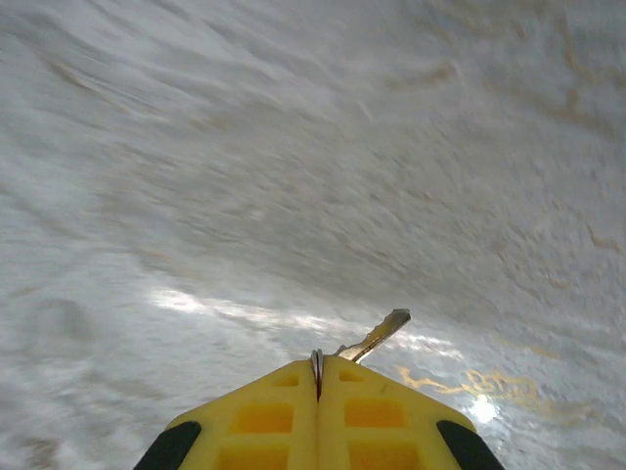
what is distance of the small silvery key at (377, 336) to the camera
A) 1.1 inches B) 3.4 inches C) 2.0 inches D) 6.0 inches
D
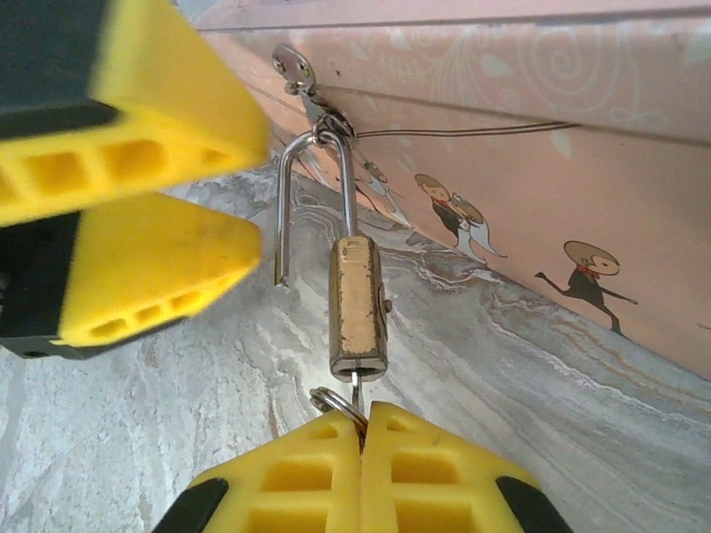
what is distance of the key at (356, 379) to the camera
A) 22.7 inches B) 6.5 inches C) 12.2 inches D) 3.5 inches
D
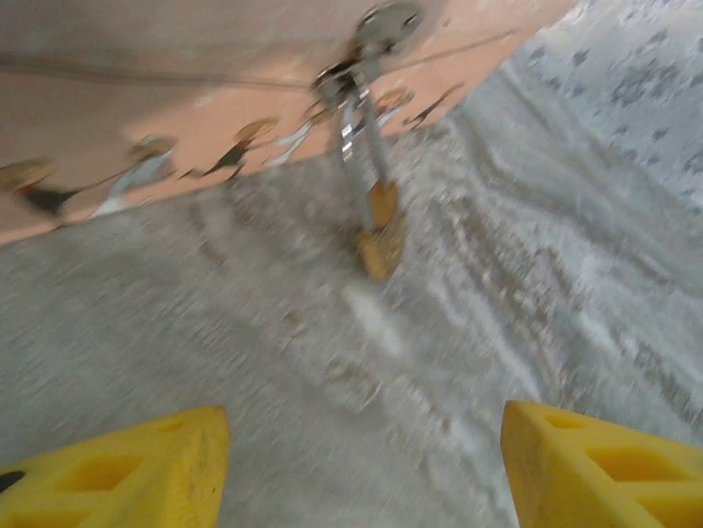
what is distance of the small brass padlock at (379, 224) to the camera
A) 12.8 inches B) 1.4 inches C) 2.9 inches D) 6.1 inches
D
